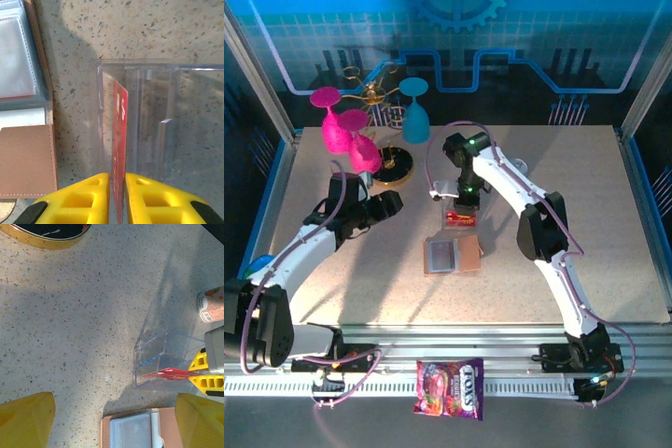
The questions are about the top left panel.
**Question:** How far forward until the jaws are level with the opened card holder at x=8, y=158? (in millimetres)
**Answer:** 47 millimetres from the fingertips.

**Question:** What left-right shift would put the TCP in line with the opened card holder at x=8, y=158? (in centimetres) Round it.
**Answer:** Roughly 9 centimetres left for the opened card holder at x=8, y=158.

